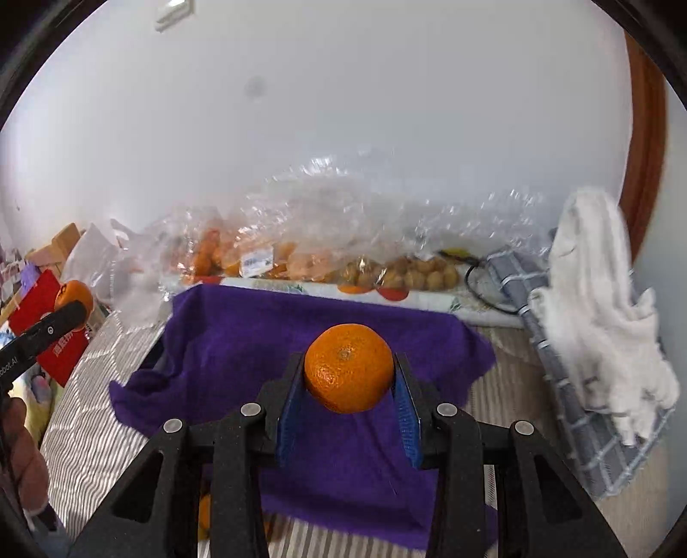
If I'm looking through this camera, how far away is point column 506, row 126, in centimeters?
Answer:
26.8 centimeters
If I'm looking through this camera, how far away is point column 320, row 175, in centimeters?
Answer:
31.5 centimeters
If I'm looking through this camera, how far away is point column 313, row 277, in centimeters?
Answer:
33.6 centimeters
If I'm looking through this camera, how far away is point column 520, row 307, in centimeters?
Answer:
23.0 centimeters
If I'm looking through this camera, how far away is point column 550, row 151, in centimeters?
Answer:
26.7 centimeters
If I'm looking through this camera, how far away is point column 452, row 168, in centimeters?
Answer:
30.6 centimeters
